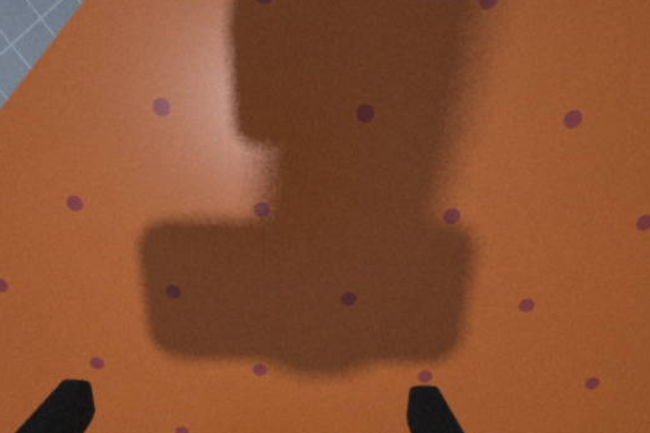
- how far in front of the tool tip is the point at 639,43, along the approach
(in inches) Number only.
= 3
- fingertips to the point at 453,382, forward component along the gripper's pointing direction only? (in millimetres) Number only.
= 70
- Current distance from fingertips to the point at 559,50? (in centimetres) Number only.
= 14
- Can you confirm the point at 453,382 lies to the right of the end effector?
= yes
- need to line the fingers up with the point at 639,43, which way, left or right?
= right
